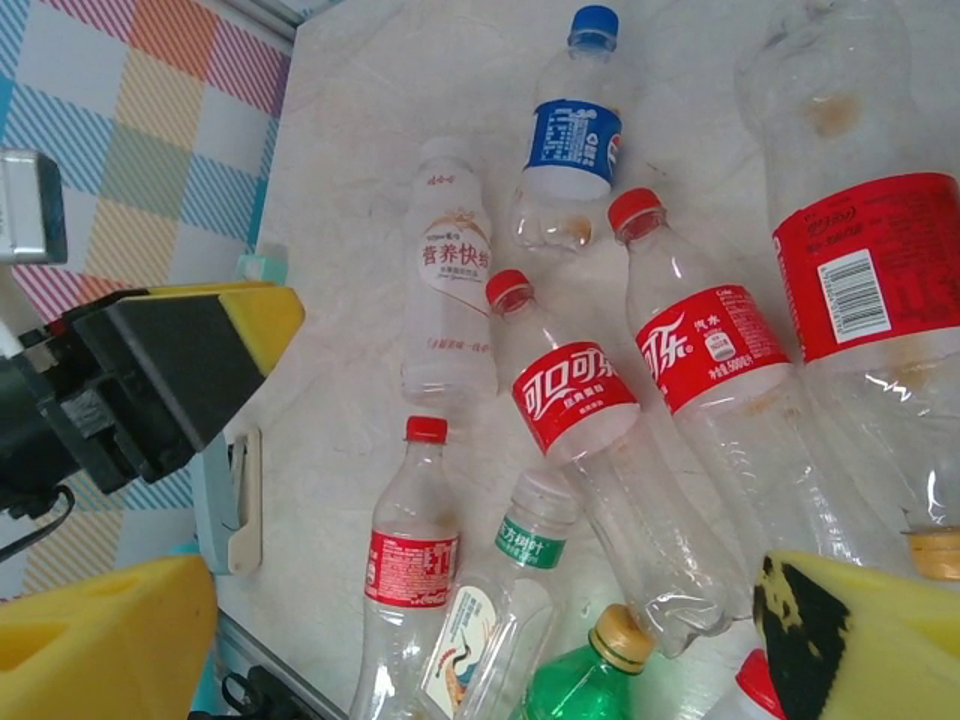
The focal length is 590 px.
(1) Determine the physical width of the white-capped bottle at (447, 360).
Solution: approximately 5.6 cm
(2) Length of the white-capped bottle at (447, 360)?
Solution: approximately 22.3 cm
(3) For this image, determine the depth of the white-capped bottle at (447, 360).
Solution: approximately 39.3 cm
